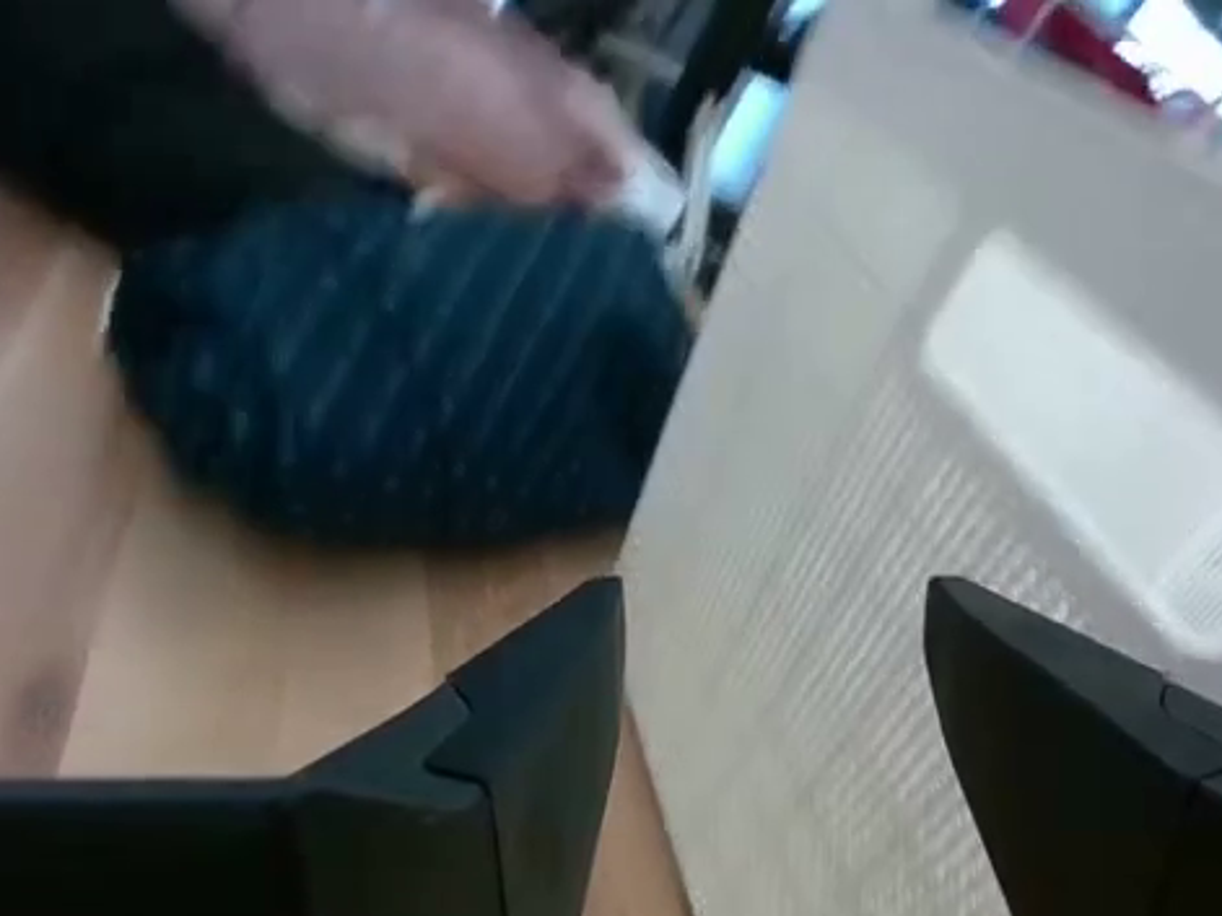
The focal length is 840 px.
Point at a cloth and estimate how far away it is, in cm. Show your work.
Pixel: (400, 372)
Edge pixels: (399, 195), (399, 543)
Size in the image = 543 - 195 = 348 px
Physical size ≈ 11.5 cm
Depth = focal length × physical size / size in the image = 840 × 11.5 / 348 = 27.8 cm
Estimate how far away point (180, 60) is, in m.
0.346
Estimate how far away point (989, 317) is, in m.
0.145
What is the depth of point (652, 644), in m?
0.255
